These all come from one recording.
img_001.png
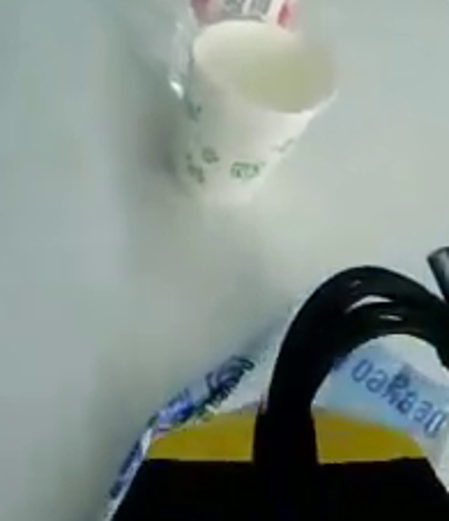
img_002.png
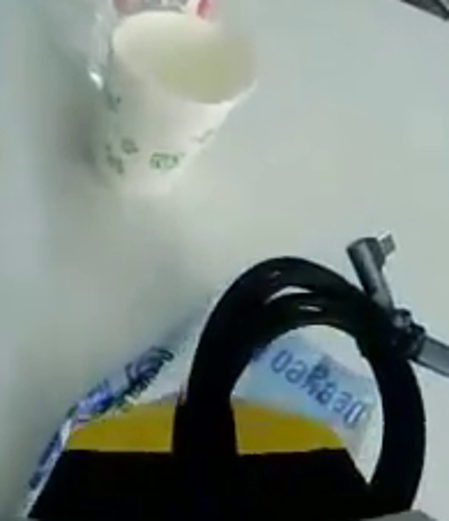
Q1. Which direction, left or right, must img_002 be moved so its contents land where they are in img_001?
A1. Right

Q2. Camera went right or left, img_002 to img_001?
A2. Left

